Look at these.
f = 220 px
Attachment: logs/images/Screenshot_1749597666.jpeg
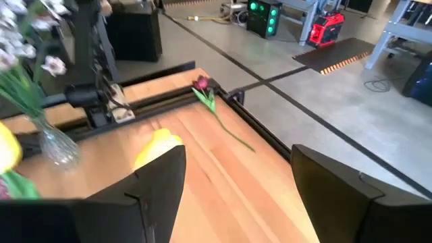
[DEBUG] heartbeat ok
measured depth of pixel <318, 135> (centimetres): 178
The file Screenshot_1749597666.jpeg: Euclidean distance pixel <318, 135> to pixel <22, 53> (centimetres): 185
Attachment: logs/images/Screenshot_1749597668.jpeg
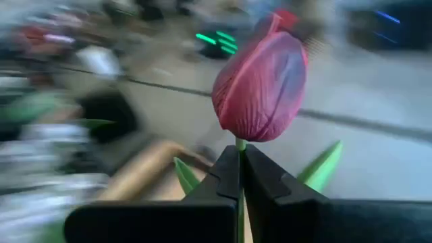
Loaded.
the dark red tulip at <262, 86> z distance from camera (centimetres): 9
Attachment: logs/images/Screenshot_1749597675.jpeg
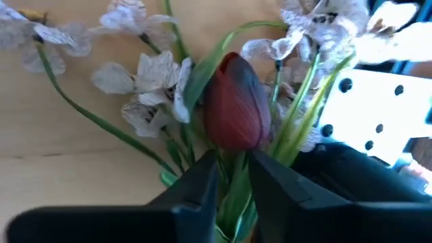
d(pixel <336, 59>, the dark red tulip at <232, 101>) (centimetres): 6
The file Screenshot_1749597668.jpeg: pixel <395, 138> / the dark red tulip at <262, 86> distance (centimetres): 176
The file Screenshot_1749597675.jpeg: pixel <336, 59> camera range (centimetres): 11
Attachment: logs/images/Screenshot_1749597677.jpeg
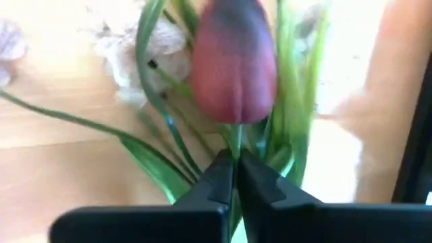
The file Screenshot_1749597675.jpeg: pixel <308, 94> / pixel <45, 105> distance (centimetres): 12
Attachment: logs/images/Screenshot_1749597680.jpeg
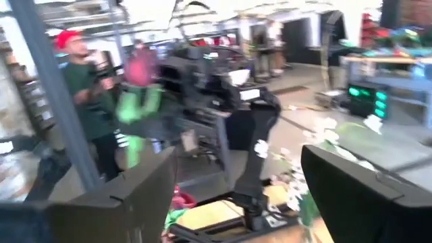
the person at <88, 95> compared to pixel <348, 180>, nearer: pixel <348, 180>
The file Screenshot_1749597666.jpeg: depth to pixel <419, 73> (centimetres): 210
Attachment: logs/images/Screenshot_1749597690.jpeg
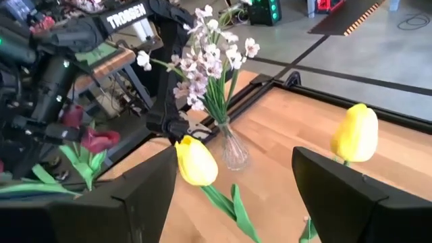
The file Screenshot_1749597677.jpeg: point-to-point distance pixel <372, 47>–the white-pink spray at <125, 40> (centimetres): 13
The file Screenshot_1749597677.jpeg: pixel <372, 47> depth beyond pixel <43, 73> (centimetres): 3
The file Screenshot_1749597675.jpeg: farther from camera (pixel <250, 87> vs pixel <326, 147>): pixel <326, 147>
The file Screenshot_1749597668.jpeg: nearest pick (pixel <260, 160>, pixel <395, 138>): pixel <260, 160>
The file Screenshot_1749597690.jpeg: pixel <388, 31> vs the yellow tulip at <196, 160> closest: yellow tulip at <196, 160>
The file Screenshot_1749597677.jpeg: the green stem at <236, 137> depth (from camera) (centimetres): 10
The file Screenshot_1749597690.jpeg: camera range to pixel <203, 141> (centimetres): 65
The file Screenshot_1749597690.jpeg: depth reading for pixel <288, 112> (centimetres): 64
